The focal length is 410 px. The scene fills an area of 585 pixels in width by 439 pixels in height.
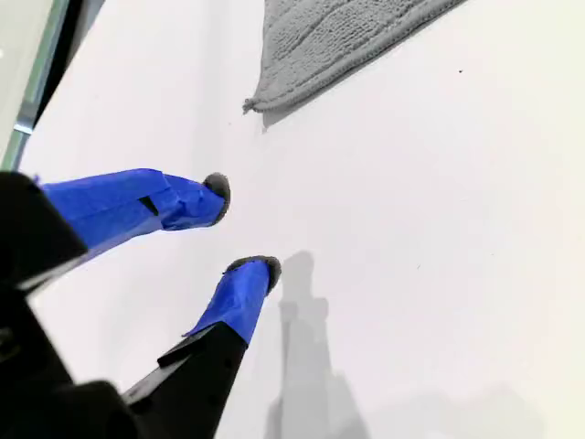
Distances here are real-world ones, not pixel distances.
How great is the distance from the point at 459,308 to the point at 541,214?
0.033 meters

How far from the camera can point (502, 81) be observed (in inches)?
4.89

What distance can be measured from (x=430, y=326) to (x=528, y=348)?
0.089 feet

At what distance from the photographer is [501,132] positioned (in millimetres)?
120

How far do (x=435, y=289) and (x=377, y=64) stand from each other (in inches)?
3.75

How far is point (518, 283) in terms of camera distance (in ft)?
0.348

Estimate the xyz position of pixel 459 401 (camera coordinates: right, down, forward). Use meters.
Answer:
(0.043, 0.048, 0.109)

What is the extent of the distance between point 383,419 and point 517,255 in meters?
0.061

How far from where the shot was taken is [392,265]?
13.6 centimetres

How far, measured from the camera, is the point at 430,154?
0.136m

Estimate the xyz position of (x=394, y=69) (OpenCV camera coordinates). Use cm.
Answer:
(3.8, -5.7, 16.0)

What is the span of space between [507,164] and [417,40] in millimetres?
67

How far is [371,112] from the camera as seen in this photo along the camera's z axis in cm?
16.2

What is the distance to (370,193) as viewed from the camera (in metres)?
0.151

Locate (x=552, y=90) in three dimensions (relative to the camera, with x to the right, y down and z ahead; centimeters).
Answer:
(6.9, -3.5, 11.2)

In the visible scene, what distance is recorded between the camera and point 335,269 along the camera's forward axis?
0.508ft

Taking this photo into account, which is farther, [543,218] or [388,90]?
[388,90]

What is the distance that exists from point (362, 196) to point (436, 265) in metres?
0.041

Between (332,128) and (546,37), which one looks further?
(332,128)

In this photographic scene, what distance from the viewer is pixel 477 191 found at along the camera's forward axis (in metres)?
0.121
